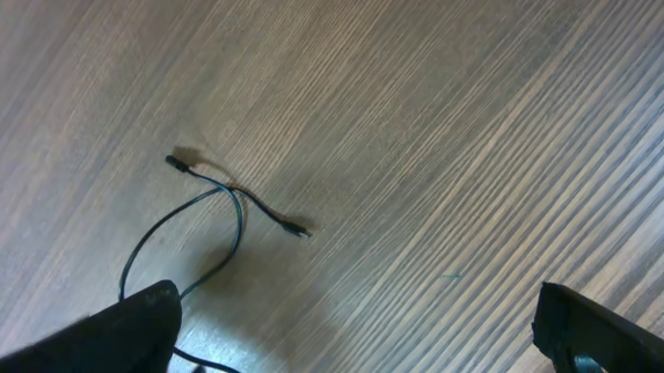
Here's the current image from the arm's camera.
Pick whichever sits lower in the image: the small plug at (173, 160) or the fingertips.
The fingertips are lower in the image.
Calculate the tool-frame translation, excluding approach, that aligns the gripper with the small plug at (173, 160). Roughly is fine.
The sideways and vertical offset from the gripper's axis to the small plug at (173, 160) is 17 cm to the left and 7 cm down.
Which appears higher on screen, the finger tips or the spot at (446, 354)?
In the image, the finger tips appear higher than the spot at (446, 354).
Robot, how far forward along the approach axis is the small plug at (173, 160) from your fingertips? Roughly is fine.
Projected onto the approach axis, the distance from the fingertips to the small plug at (173, 160) comes to 23 cm.
